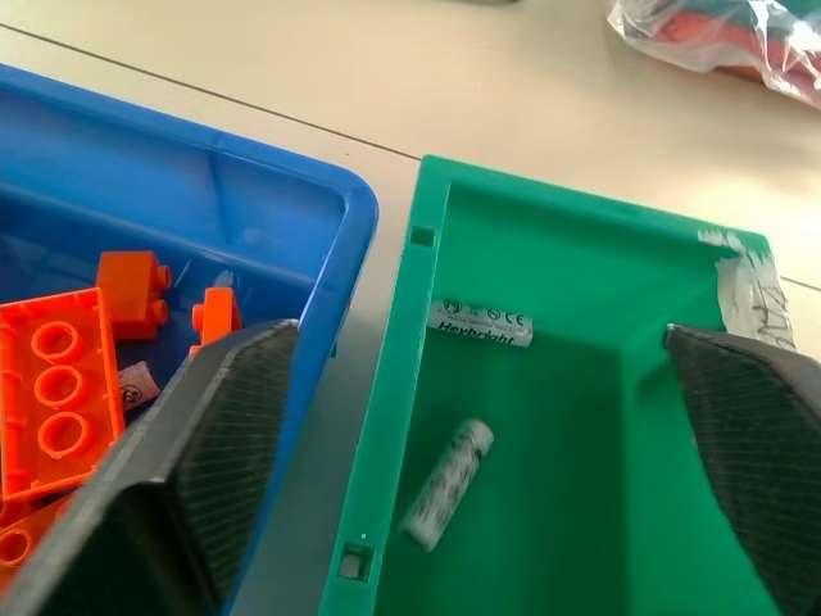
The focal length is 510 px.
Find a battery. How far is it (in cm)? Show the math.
Position in the image: (429, 516)
Edges: (416, 540), (482, 422)
Size in the image = √((482 - 416)² + (540 - 422)²) = 135 px
Actual size ≈ 5.1 cm
Depth = focal length × actual size / size in the image = 510 × 5.1 / 135 = 19.3 cm
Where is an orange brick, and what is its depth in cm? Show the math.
Position in the image: (132, 281)
Edges: (133, 252), (133, 339)
Size in the image = 339 - 252 = 87 px
Actual size ≈ 3.5 cm
Depth = focal length × actual size / size in the image = 510 × 3.5 / 87 = 20.5 cm
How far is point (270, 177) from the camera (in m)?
0.174
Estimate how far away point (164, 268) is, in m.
0.212
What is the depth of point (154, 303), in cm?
20.0
